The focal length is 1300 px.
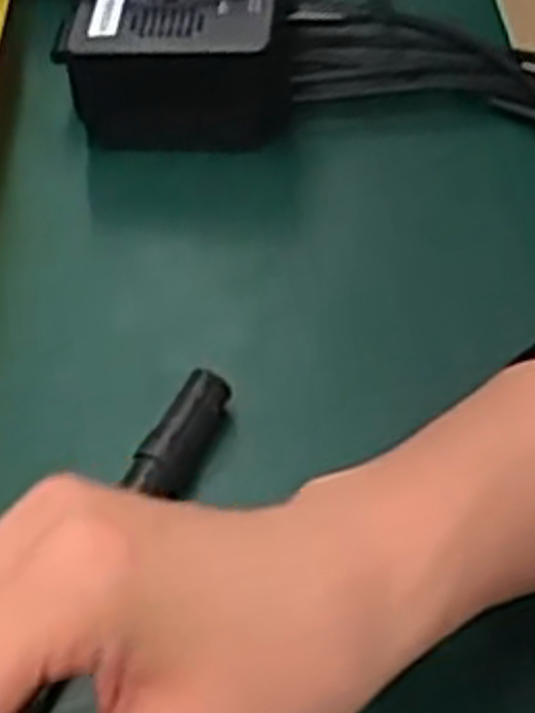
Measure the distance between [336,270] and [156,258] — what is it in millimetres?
66

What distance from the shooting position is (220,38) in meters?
0.455

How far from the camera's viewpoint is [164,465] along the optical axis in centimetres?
38.9

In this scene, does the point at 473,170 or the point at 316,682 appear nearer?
the point at 316,682

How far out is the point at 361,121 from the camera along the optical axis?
1.597 ft

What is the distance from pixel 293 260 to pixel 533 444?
0.551 feet

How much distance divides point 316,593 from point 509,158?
25.0 centimetres

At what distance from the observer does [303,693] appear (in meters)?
0.267

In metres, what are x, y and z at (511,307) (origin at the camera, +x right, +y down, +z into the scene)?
(0.083, -0.018, 0.456)

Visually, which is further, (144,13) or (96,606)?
(144,13)

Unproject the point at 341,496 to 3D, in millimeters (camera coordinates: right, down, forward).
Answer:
(16, 31, 299)

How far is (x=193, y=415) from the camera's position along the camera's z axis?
397 mm

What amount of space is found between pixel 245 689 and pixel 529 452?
98mm

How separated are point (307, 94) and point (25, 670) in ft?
0.980

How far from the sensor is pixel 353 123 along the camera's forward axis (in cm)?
48.6

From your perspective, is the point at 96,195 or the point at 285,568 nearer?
the point at 285,568

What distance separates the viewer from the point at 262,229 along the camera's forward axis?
0.476m

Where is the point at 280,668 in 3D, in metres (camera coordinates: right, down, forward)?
(0.002, 0.060, 0.263)

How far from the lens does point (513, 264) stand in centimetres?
46.1

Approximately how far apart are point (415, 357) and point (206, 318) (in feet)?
0.241

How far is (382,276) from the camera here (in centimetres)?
46.3
